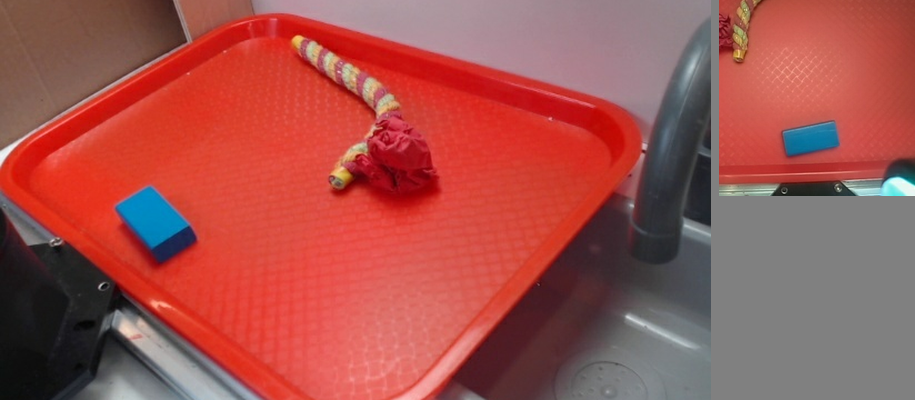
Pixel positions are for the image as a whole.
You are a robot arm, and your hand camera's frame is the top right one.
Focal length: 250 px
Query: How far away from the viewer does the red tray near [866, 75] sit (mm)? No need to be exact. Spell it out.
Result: two hundred ninety-nine millimetres
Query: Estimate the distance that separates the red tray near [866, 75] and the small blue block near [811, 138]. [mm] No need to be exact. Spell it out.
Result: one hundred two millimetres
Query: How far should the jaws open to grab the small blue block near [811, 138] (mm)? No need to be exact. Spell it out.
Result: thirty millimetres
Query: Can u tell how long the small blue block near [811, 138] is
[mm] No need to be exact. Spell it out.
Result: sixty-three millimetres
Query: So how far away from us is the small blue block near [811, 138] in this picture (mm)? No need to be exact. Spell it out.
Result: two hundred eighty-three millimetres
